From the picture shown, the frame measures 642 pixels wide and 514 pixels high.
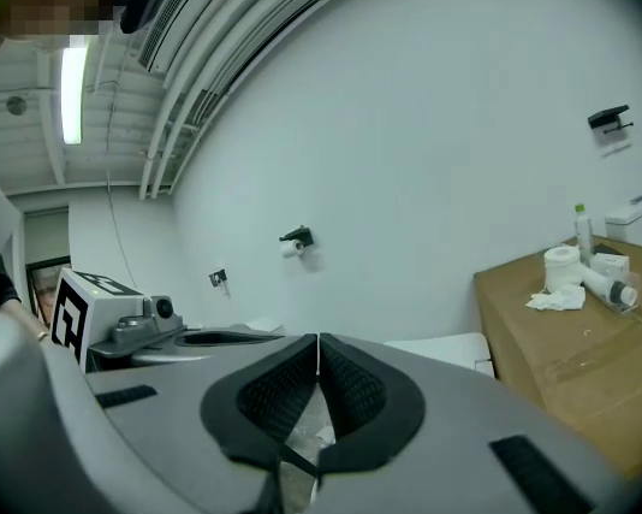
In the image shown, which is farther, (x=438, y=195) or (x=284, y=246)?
(x=284, y=246)

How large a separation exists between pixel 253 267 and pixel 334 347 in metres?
1.384

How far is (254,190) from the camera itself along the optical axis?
1.198 metres

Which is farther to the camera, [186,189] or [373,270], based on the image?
[186,189]

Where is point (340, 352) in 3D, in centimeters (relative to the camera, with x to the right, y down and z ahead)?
(1.0, 4.6, 8.2)

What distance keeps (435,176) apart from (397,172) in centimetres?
16.5

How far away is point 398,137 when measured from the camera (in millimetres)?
668

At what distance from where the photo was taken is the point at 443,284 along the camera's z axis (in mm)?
703

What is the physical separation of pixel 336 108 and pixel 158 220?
106.61 inches

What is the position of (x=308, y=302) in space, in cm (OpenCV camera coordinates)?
(-7.9, 29.0, 113.2)

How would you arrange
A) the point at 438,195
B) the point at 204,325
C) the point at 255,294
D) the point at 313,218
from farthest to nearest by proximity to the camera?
the point at 204,325, the point at 255,294, the point at 313,218, the point at 438,195

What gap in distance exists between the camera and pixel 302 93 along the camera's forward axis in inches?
33.22

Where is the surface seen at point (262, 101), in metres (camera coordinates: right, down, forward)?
(-0.421, -1.114, 1.008)

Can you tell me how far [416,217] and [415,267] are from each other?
22.2 cm

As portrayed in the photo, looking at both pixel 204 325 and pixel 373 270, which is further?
pixel 204 325

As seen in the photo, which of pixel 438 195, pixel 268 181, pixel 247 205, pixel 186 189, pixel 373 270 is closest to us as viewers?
pixel 438 195

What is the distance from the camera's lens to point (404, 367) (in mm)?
64

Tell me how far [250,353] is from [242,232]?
1.435 metres

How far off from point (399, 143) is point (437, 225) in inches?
15.37

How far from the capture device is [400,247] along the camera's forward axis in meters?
0.773

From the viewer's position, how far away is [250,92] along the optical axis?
105.0cm

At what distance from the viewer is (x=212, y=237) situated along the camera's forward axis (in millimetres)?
1648

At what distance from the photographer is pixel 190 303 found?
2.144 meters
